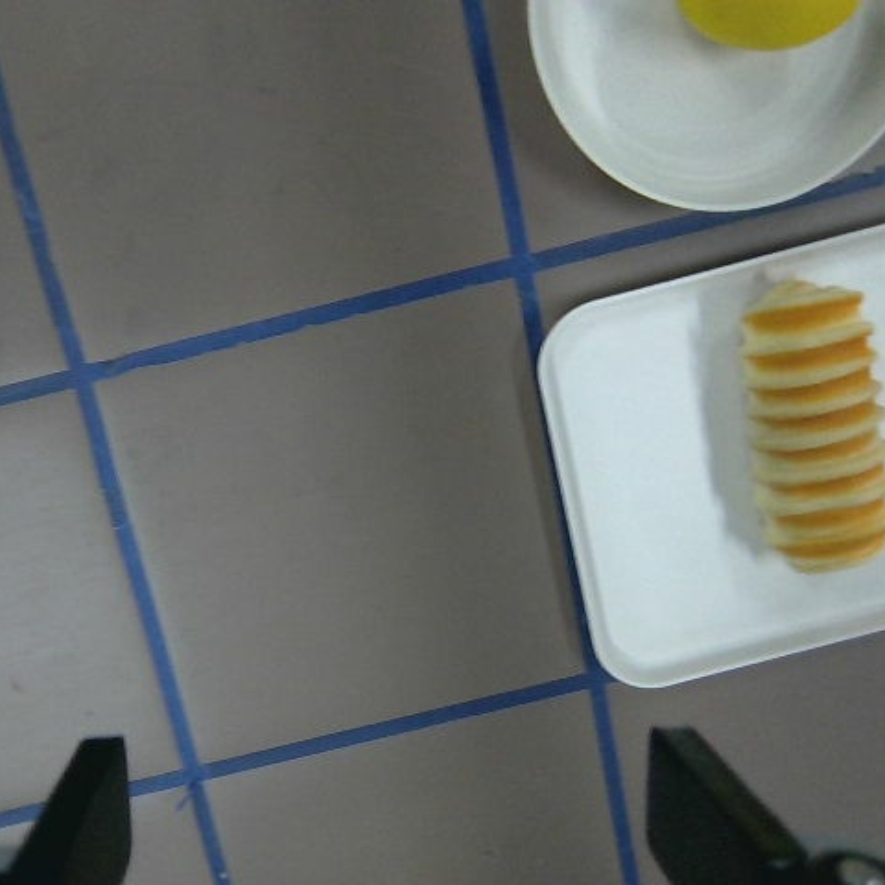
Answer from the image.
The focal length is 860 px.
The direction the white tray @ <686, 590> must move sideways to be horizontally centred in the image is left.
from the camera's view, the white tray @ <686, 590> is, relative to the bread, on the left.
